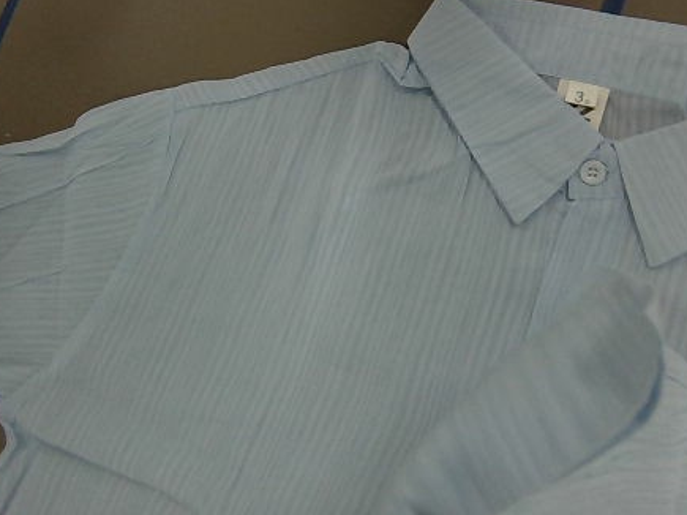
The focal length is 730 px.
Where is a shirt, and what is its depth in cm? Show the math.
Pixel: (221, 296)
Edges: (257, 71), (386, 476)
Size in pixels = sqrt((386 - 257)^2 + (476 - 71)^2) = 425 px
Actual size ≈ 24.1 cm
Distance from the camera = focal length * actual size / size in pixels = 730 * 24.1 / 425 = 41.4 cm
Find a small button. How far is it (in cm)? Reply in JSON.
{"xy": [594, 171], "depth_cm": 36.9}
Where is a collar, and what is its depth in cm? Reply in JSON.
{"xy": [482, 48], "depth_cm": 39.9}
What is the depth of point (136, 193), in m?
0.459
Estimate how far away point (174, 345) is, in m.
0.425
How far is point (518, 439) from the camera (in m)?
0.253
